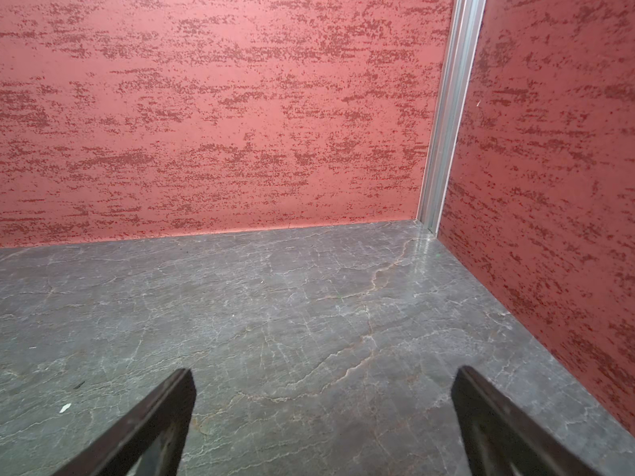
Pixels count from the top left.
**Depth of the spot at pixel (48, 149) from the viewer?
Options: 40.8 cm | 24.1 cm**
40.8 cm

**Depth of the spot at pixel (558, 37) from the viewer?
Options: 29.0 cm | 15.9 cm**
29.0 cm

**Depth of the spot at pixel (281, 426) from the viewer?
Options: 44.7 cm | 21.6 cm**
21.6 cm

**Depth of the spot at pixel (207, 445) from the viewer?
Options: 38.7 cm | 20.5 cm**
20.5 cm

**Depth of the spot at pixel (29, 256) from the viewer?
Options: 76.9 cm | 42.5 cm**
42.5 cm

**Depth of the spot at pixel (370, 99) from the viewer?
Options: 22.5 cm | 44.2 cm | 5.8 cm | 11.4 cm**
44.2 cm

